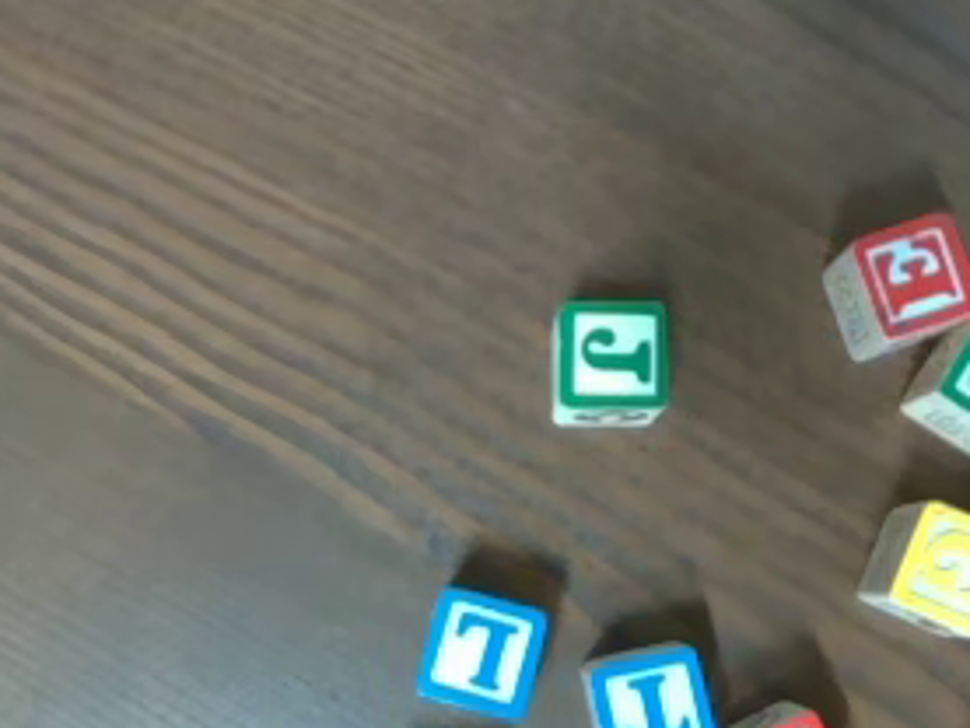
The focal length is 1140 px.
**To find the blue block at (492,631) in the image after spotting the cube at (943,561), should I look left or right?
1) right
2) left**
2

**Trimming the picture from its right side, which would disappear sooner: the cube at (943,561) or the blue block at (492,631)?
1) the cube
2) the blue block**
1

